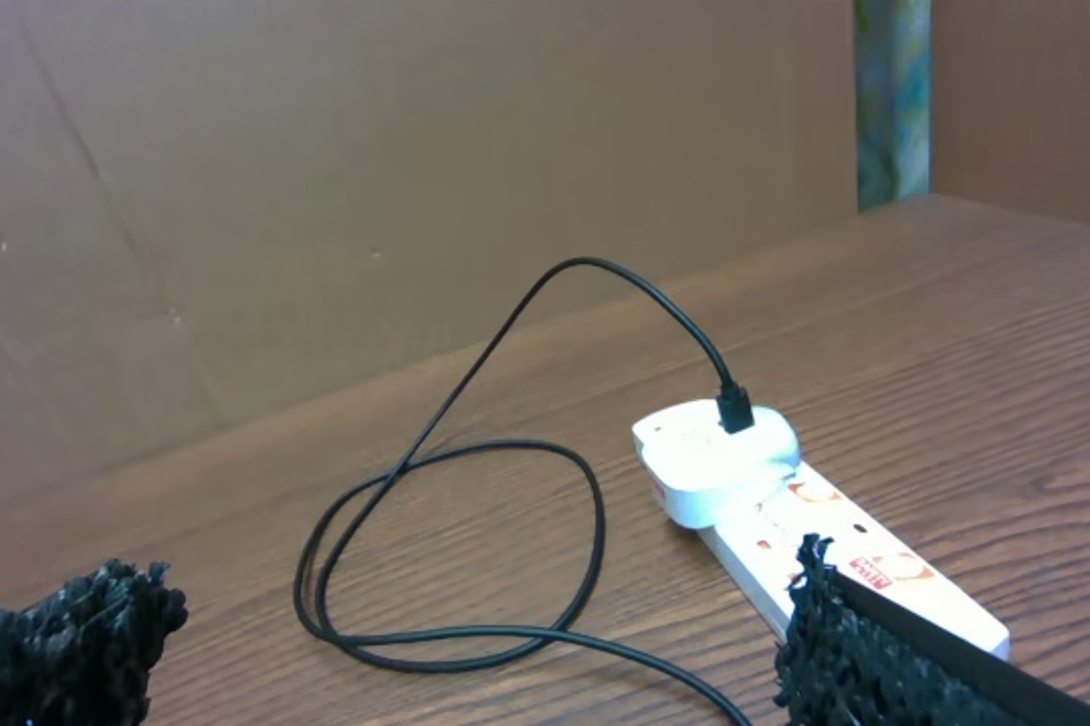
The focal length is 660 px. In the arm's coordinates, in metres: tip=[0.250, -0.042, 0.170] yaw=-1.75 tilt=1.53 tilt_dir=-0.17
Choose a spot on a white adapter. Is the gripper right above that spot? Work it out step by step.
White adapter: pixel (717, 462)
Going straight down, the gripper lands: below the picture
Offset right in the picture: about 0.074 m
Offset up in the picture: about 0.178 m
Picture right, in the arm's axes = (cos(yaw), sin(yaw)) = (cos(-1.75), sin(-1.75)) = (-0.178, -0.984)
Picture up, in the arm's axes = (-sin(yaw), cos(yaw)) = (0.984, -0.178)
Move = offset right * picture right + offset up * picture up = 0.074 * (-0.178, -0.984) + 0.178 * (0.984, -0.178) = (0.162, -0.104) m
New position = tip + move = (0.250, -0.042) + (0.162, -0.104) = (0.412, -0.146) m
Length of the move = sqrt(0.162^2 + (-0.104)^2) = 0.193 m
Lined up (within 0.02 m)? 0.193 >= 0.02, so no
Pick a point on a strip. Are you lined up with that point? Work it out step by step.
Strip: pixel (881, 571)
Going straight down, the gripper lands: below the picture
Offset right in the picture: about 0.120 m
Offset up in the picture: about 0.125 m
Picture right, in the arm's axes = (cos(yaw), sin(yaw)) = (cos(-1.75), sin(-1.75)) = (-0.178, -0.984)
Picture up, in the arm's axes = (-sin(yaw), cos(yaw)) = (0.984, -0.178)
Move = offset right * picture right + offset up * picture up = 0.120 * (-0.178, -0.984) + 0.125 * (0.984, -0.178) = (0.102, -0.140) m
New position = tip + move = (0.250, -0.042) + (0.102, -0.140) = (0.352, -0.182) m
Length of the move = sqrt(0.102^2 + (-0.140)^2) = 0.173 m
Lined up (within 0.02 m)? 0.173 >= 0.02, so no
